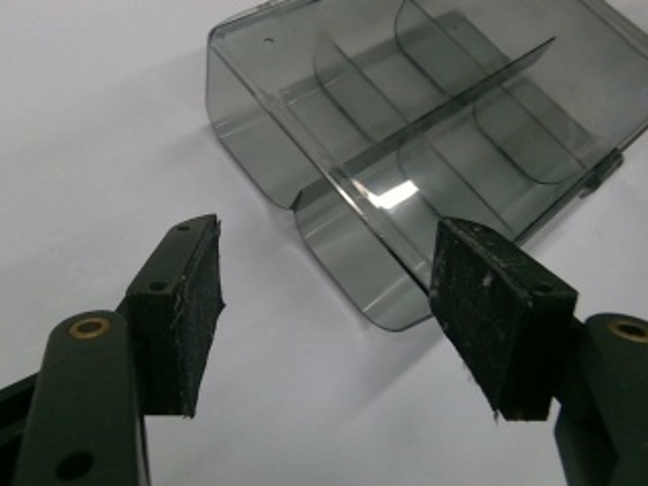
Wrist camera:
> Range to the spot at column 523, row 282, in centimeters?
7.5 cm
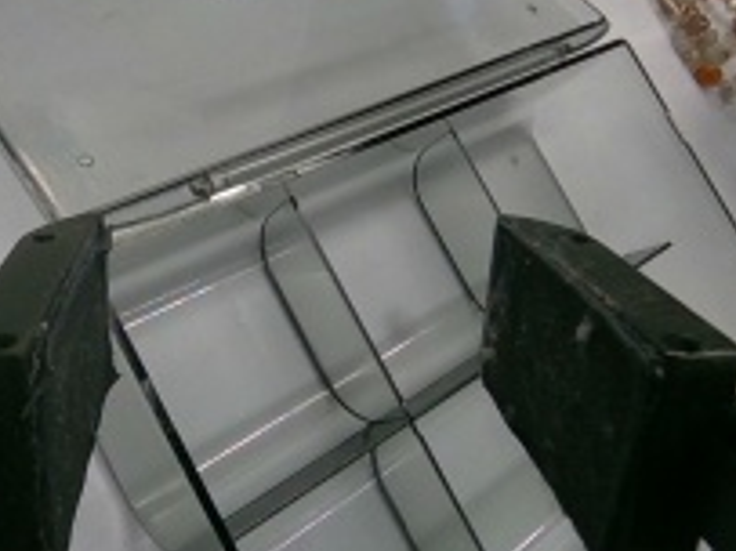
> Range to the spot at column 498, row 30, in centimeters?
23.2 cm
